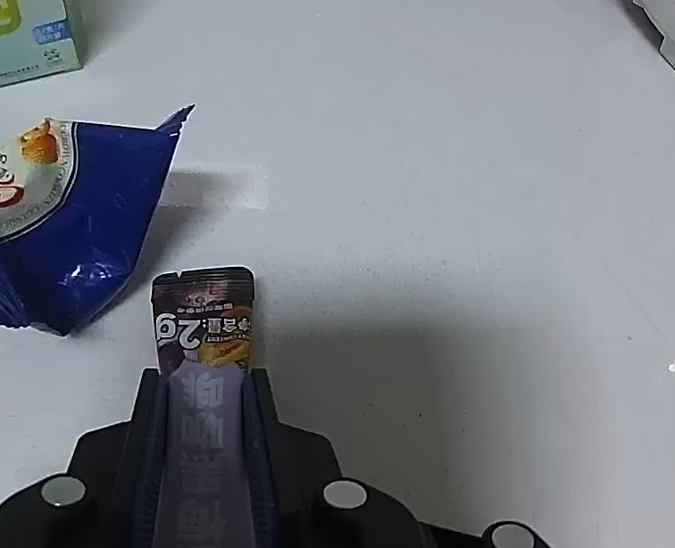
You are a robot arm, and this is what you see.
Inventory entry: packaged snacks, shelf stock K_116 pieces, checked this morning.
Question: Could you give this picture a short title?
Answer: Gripper at work on a tabletop

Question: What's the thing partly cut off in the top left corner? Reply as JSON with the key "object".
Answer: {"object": "pale green box"}

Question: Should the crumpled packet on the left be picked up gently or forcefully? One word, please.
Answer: Gently

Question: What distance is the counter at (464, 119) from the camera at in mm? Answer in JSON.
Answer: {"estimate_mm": 216}

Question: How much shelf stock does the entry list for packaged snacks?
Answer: K_116 pieces

